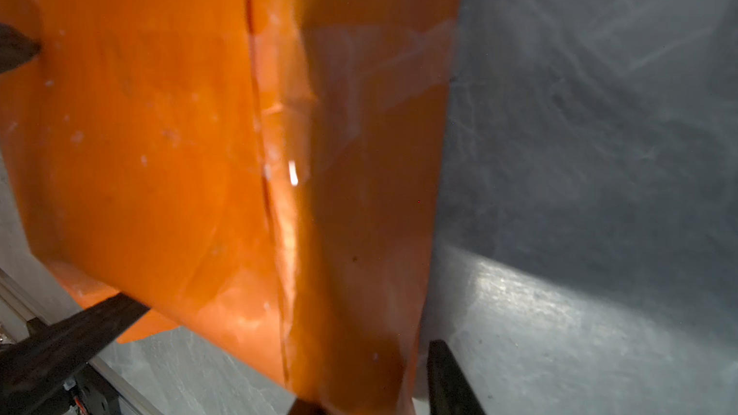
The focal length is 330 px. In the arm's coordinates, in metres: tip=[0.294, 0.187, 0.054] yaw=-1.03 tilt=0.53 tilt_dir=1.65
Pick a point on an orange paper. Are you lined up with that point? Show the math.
Orange paper: at (132, 116)
Where the gripper would land: (387, 359)
Gap right in the image ≈ -0.052 m
Gap up in the image ≈ 0.065 m
Image right, in the arm's axes = (cos(yaw), sin(yaw)) = (cos(-1.03), sin(-1.03)) = (0.515, -0.857)
Image up, in the arm's axes = (-sin(yaw), cos(yaw)) = (0.857, 0.515)
Move = gap right × image right + gap up × image up = -0.052 × (0.515, -0.857) + 0.065 × (0.857, 0.515) = (0.029, 0.078) m
Target = tip + move = (0.294, 0.187) + (0.029, 0.078) = (0.323, 0.265) m
Distance to move = √(0.029² + 0.078²) = 0.083 m
Lined up (within 0.02 m)? 0.083 ≥ 0.02, so no
